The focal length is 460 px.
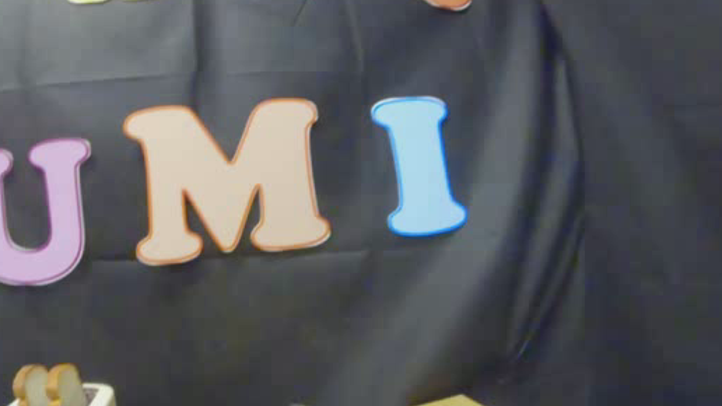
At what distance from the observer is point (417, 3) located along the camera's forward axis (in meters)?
0.99

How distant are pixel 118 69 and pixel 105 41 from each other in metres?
0.09

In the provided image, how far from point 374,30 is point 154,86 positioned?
488 millimetres

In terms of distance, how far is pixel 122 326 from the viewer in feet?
2.31

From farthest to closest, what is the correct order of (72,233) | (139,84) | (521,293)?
(521,293) > (139,84) > (72,233)

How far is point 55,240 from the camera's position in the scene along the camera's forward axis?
68.9 centimetres

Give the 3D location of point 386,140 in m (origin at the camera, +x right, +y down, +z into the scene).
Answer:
(0.056, -0.138, 0.902)

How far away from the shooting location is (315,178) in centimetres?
84.9

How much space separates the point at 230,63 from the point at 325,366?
2.260 feet

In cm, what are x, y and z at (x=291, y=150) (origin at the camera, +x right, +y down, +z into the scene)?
(-12.5, -11.2, 84.2)

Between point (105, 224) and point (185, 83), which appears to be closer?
point (105, 224)

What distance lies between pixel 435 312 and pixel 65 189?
751 millimetres

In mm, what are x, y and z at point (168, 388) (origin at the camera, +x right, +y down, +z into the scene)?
(-328, 391, 715)

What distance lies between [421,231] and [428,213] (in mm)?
43

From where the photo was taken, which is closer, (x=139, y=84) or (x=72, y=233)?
(x=72, y=233)

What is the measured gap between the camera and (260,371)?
768 millimetres

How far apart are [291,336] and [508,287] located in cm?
46.3

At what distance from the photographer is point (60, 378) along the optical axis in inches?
16.20

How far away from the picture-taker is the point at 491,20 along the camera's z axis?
1.03m

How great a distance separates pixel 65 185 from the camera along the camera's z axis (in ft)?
2.32

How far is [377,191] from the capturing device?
877 millimetres

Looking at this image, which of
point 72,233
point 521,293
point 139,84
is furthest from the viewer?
point 521,293

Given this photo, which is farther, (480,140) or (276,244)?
(480,140)
